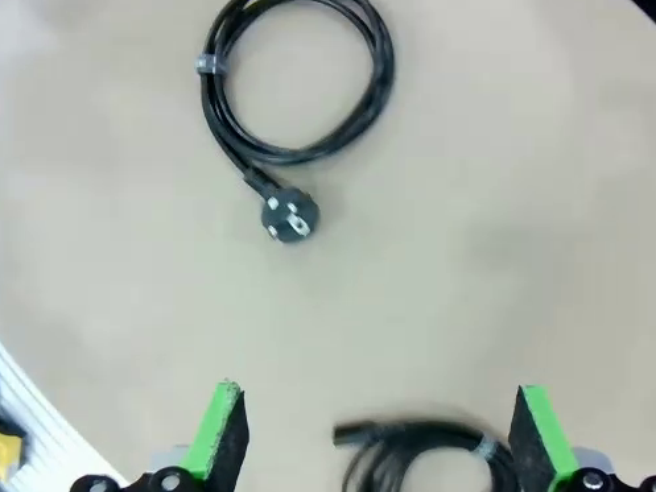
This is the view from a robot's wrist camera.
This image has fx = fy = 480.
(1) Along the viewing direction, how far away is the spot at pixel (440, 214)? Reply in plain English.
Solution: Looks like 324 mm.
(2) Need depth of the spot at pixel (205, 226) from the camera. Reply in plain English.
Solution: Close to 353 mm.
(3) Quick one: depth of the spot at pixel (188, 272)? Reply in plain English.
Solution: Close to 358 mm.
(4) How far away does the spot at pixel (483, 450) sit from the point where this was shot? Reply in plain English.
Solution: 313 mm or so.
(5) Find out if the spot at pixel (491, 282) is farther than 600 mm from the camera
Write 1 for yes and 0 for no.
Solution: 0
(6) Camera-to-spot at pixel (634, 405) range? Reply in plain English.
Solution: It's roughly 307 mm from the lens.
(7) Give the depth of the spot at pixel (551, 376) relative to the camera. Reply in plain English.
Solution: That's 318 mm.
